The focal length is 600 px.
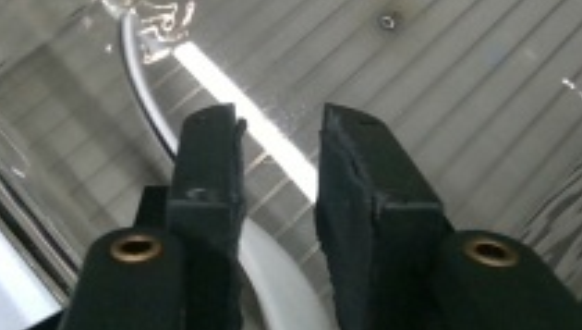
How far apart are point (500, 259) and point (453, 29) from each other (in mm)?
154

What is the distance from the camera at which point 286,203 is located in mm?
186

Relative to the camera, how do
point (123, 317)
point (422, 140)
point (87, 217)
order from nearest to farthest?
point (123, 317), point (87, 217), point (422, 140)

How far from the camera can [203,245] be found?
0.240ft

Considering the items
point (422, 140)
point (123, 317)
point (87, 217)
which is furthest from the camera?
point (422, 140)

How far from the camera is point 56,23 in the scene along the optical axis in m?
0.190

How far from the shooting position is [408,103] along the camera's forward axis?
0.201 meters

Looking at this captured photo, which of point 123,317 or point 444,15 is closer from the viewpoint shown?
point 123,317

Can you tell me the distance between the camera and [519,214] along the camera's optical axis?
0.195 meters

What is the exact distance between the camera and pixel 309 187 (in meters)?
0.189

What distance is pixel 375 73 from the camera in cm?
20.3

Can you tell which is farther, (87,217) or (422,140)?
(422,140)

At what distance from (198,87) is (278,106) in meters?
0.027

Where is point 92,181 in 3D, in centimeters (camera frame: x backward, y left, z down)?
(-18.1, 6.1, 0.5)

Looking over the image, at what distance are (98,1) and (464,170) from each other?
133 millimetres

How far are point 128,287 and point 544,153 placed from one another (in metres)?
0.171

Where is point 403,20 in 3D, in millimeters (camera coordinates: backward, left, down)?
(-211, -38, -50)

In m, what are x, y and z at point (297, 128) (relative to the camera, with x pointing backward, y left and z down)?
(-0.194, -0.002, -0.012)

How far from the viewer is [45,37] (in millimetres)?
190

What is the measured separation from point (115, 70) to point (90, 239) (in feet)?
0.183

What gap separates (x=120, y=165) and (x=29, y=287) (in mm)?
44

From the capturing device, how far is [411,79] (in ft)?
0.670
